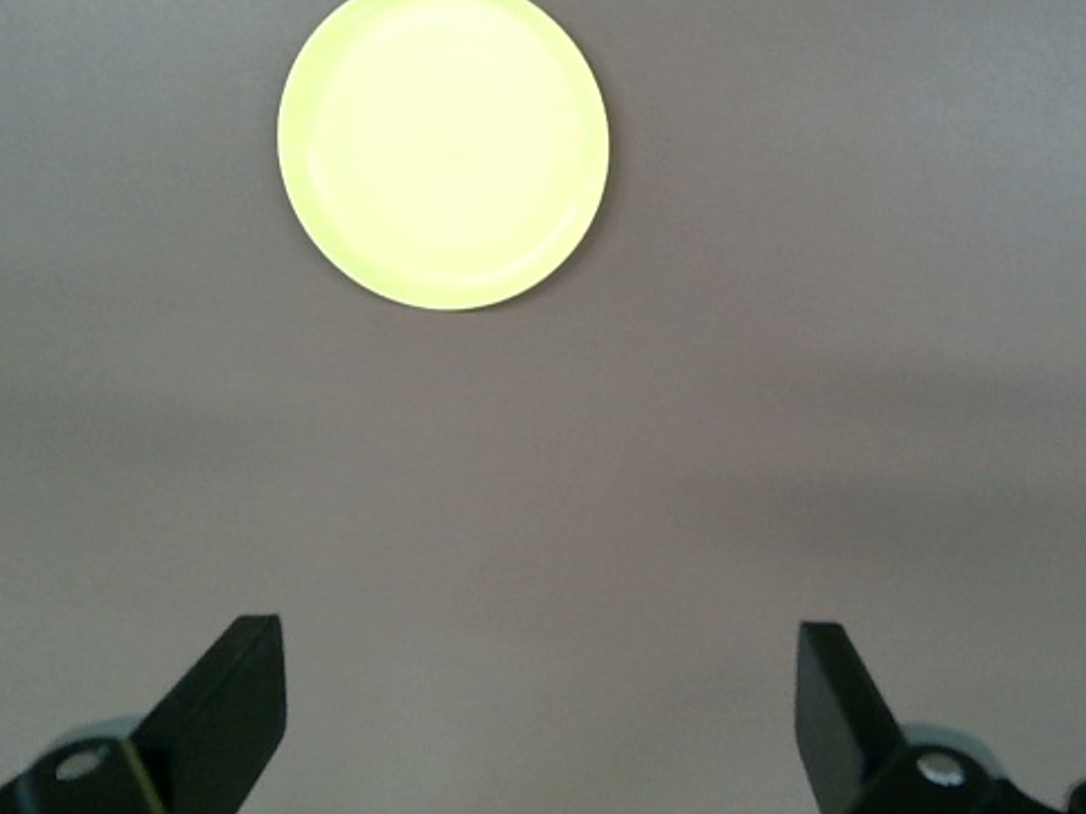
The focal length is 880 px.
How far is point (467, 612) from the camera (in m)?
0.57
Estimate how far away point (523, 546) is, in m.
0.56
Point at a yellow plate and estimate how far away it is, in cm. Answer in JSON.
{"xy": [444, 118], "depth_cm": 49.8}
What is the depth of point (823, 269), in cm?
52.6
